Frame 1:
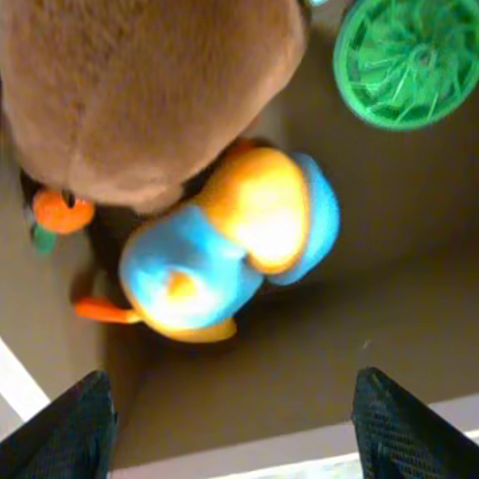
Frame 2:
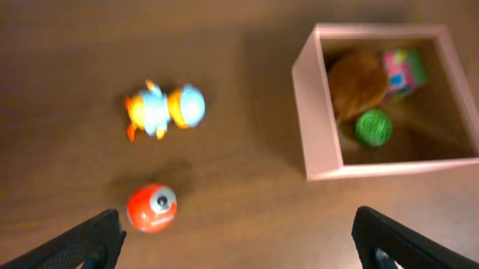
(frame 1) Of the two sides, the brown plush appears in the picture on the left.
